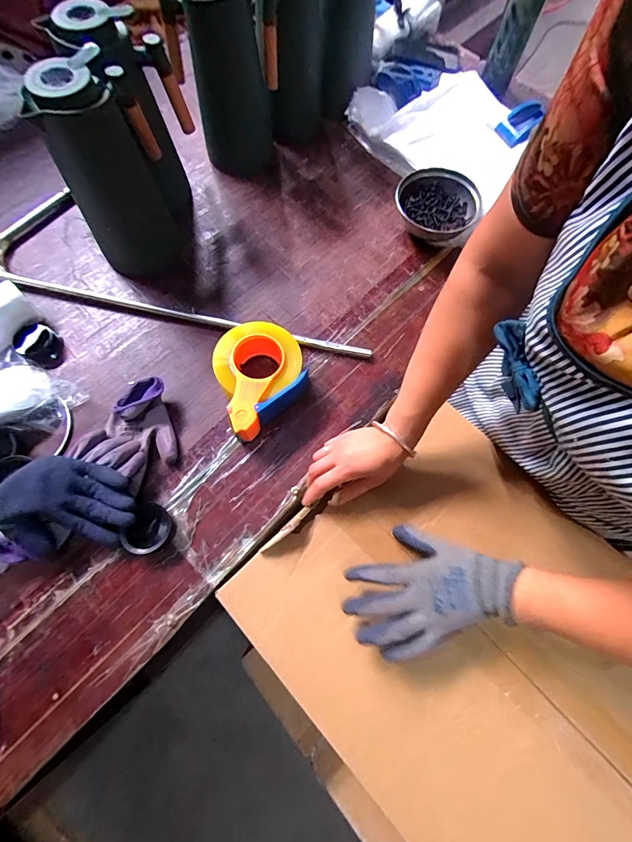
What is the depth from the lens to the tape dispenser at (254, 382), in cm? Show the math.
Edges: (227, 331), (259, 433)
Real size across the view ≈ 16.2 cm
Size in the image = √((259 − 227)² + (433 − 331)²) = 107 px
Focal length ≈ 360 px
Distance from the camera = focal length × real size / size in the image = 360 × 16.2 / 107 = 54.5 cm
